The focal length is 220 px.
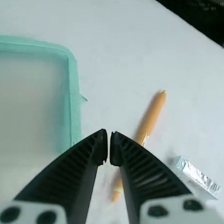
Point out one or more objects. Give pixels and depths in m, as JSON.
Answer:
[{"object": "orange pen", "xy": [152, 116], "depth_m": 0.322}, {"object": "silvery eraser", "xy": [198, 175], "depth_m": 0.309}]

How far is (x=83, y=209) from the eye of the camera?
3.72 inches

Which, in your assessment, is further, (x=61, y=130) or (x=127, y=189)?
(x=61, y=130)

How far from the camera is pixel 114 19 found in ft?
1.20

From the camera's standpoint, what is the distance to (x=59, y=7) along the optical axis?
1.096ft

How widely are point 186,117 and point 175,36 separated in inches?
6.41

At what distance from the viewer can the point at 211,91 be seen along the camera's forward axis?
1.263ft

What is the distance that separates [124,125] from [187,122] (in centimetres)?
10.8

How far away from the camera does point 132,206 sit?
0.09 meters

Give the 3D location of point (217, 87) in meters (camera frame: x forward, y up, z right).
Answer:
(0.394, 0.044, 0.194)

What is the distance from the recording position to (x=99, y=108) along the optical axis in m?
0.30

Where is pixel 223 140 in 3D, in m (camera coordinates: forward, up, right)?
(0.357, -0.047, 0.184)

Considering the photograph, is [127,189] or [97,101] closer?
[127,189]

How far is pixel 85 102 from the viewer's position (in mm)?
296

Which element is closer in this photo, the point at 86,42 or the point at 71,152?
the point at 71,152

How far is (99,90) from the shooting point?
30.8 centimetres

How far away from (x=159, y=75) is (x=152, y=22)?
0.11 m

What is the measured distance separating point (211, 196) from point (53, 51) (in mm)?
299
